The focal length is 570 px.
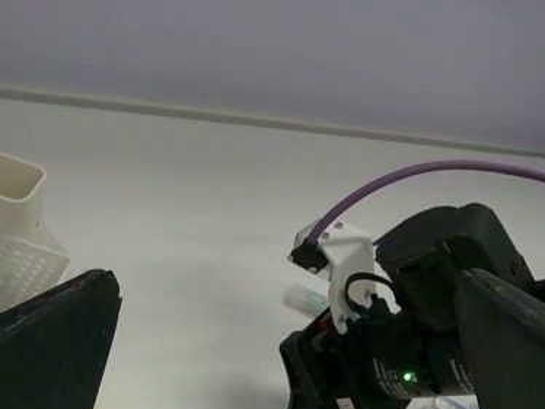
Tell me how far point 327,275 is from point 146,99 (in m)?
0.467

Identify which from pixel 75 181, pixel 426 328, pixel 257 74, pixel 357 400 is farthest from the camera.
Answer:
pixel 257 74

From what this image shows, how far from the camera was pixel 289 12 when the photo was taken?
71.6cm

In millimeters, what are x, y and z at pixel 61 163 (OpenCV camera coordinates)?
(-227, -44, 631)

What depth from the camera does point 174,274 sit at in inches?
22.28

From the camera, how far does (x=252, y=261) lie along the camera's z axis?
1.991ft

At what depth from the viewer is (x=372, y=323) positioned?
0.369m

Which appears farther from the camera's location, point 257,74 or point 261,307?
point 257,74

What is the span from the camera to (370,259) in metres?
0.393

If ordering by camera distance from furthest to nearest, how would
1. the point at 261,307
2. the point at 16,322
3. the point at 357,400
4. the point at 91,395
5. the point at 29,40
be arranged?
the point at 29,40
the point at 261,307
the point at 357,400
the point at 91,395
the point at 16,322

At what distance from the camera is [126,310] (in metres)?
0.523

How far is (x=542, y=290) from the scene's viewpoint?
12.35 inches

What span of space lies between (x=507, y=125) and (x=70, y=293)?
93.5 centimetres

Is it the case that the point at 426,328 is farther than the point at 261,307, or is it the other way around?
the point at 261,307

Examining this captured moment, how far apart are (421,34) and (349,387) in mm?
553

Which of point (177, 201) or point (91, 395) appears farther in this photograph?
point (177, 201)

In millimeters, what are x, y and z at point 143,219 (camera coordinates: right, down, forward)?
(-134, 16, 607)

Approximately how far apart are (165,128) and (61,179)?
0.511 feet

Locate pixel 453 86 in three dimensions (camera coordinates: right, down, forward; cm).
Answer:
(27.6, -17.9, 85.3)

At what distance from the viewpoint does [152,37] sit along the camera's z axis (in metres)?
0.707

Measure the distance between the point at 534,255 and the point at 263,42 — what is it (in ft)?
1.513

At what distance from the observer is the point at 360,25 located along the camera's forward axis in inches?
29.46

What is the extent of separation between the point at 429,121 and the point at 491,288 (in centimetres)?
81.5
